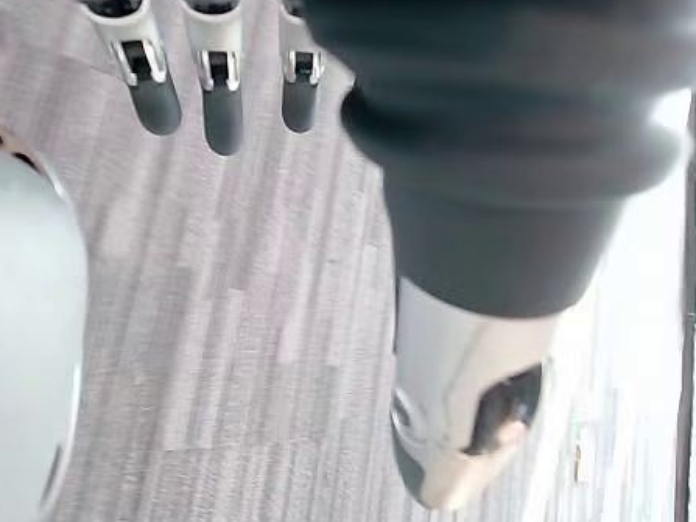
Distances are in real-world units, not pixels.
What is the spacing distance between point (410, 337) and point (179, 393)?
0.631 m

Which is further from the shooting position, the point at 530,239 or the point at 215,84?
the point at 215,84

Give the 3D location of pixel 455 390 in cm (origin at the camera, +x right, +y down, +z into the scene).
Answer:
(2.0, 2.5, 9.5)

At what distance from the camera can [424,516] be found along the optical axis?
1019 mm

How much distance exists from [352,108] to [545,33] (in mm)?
28

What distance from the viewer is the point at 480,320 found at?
3.03 inches

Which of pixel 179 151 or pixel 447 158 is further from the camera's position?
pixel 179 151

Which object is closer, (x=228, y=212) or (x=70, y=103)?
(x=70, y=103)

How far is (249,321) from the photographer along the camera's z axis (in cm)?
73.2

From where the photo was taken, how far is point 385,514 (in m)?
0.943

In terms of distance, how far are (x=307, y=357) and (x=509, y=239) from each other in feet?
2.526

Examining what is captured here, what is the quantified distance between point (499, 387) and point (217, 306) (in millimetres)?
640

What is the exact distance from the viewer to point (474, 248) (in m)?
0.069

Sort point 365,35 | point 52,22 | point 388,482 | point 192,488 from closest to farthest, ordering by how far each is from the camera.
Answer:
point 365,35 < point 52,22 < point 192,488 < point 388,482

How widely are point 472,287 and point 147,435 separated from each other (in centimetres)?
65.4

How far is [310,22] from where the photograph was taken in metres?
0.061

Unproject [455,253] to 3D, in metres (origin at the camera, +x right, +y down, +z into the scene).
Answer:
(0.015, -0.001, 0.071)

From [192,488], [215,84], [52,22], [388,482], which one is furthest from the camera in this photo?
[388,482]

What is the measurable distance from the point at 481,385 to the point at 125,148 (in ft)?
2.011

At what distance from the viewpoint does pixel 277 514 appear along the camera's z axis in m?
0.774

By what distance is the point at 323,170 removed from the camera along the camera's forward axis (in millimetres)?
834

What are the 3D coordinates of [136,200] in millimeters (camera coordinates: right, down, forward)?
(-282, -81, 598)

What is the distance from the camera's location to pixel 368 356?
911mm
